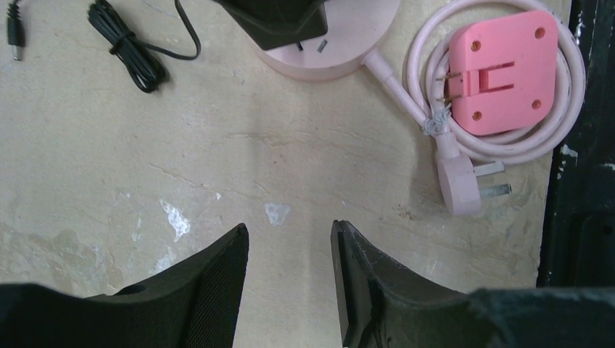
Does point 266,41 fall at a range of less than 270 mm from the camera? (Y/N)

Y

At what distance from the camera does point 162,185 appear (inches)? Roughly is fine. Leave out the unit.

8

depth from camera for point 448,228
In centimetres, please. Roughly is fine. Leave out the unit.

21

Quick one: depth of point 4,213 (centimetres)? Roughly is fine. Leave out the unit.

22

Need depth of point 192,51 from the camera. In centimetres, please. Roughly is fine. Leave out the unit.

21

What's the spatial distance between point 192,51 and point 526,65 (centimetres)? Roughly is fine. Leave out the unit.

21

